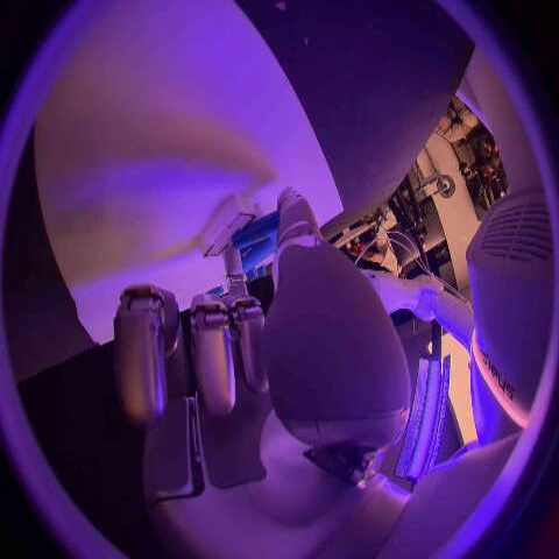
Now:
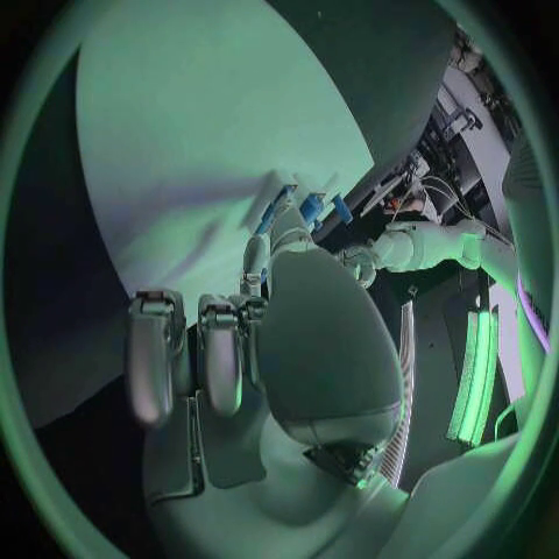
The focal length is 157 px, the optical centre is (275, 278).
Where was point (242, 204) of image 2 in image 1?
[196, 223]
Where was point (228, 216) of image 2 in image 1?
[180, 232]
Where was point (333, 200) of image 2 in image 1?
hidden
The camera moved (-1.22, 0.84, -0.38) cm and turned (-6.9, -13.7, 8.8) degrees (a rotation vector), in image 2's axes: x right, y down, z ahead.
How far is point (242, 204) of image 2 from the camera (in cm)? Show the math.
Same point in image 1: (196, 223)
Lens distortion: too large to triangulate
Depth ≈ 11.8 cm
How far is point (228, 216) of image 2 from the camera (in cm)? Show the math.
Same point in image 1: (180, 232)
Lens distortion: too large to triangulate
Depth ≈ 11.8 cm
